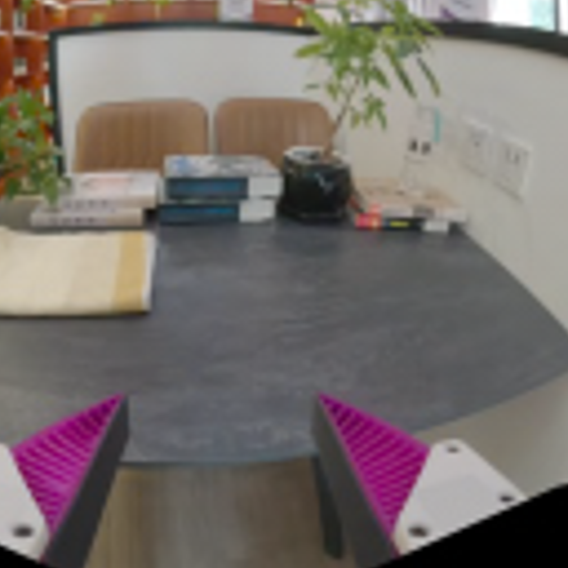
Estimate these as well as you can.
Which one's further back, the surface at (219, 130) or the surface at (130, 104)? The surface at (219, 130).
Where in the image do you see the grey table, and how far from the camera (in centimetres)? (228, 352), 42 centimetres
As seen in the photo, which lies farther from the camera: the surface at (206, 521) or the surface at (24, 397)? The surface at (206, 521).
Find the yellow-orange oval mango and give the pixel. Can't see any yellow-orange oval mango.
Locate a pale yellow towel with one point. (46, 272)
